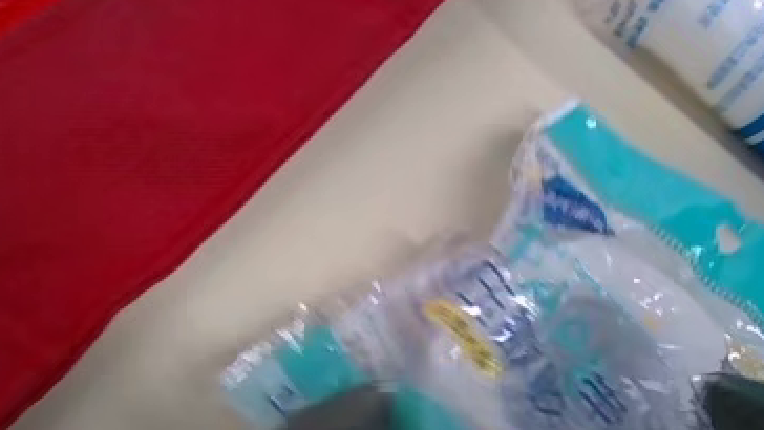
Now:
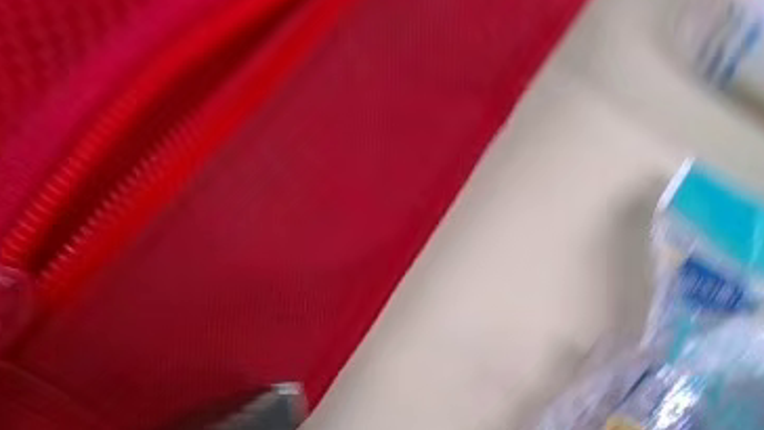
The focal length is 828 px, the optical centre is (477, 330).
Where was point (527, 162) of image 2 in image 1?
[430, 76]
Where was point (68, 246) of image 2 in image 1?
out of view
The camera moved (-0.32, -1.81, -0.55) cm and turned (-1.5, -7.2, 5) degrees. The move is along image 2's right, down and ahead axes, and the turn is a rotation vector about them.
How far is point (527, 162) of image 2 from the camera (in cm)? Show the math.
In image 1: (430, 76)
Lens distortion: small
With the camera's turn undone = (430, 76) rotated by (1.5, 7.2, -5) degrees = (511, 53)
Disparity in y = 53 - 162 = -109 px
Pixels from centre = 53 - 330 = -277 px
Depth = (focal length · move down - pixels from centre · move ahead) / disparity = (828 · (-1.81) - (-277) · (-0.55)) / (-109) = (-1498.68 - 152.35) / (-109) = -1651.03 / (-109) = 15.1 cm
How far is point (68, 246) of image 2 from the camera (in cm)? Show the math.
In image 1: out of view, so can't triangulate
Depth by eye ≈ 10.1 cm
